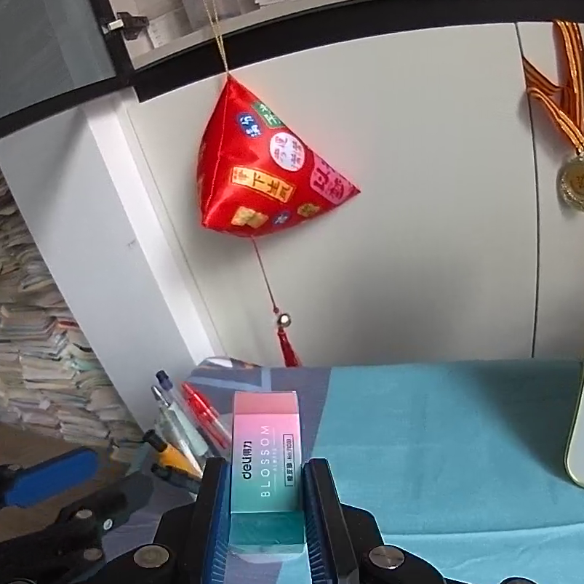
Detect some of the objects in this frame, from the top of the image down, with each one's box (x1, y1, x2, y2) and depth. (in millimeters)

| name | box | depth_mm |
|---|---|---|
| red triangular sachet | [197, 76, 360, 237] | 433 |
| pen | [181, 383, 232, 455] | 292 |
| pen | [154, 405, 202, 477] | 254 |
| pen | [144, 430, 196, 477] | 249 |

